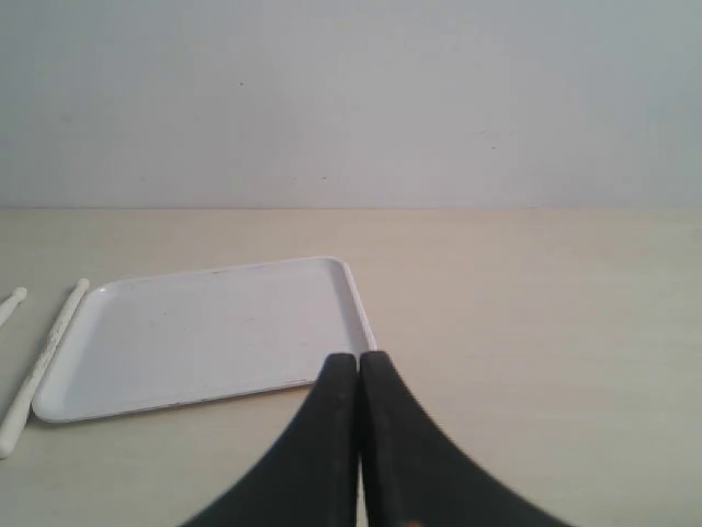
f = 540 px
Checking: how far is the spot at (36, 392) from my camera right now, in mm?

428 mm.

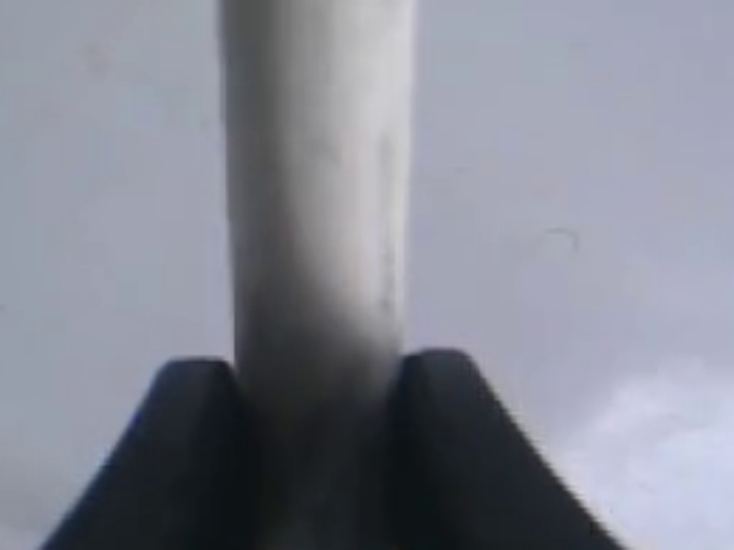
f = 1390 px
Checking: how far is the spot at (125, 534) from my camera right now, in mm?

90 mm.

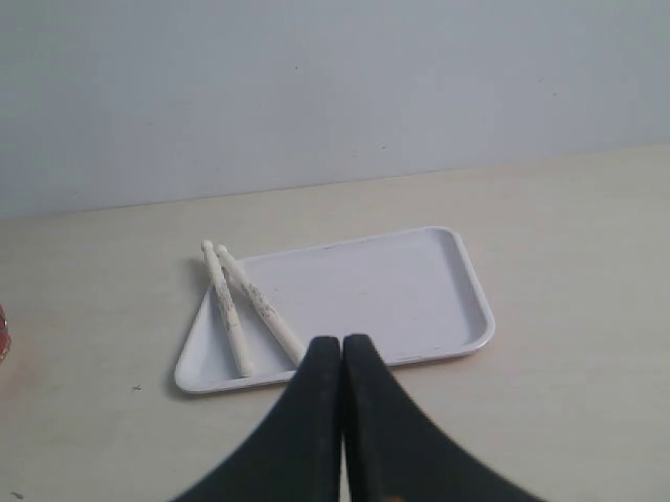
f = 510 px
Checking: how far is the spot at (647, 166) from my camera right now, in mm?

587 mm.

